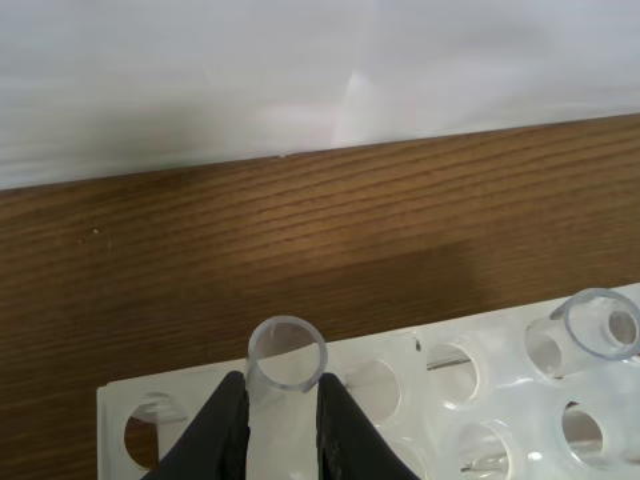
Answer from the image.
pixel column 582, row 103 vs pixel column 320, row 108 farther:
pixel column 582, row 103
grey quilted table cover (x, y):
no grey quilted table cover in view
pixel of the test tube:
column 288, row 359
depth reading for pixel column 156, row 230 (mm):
237
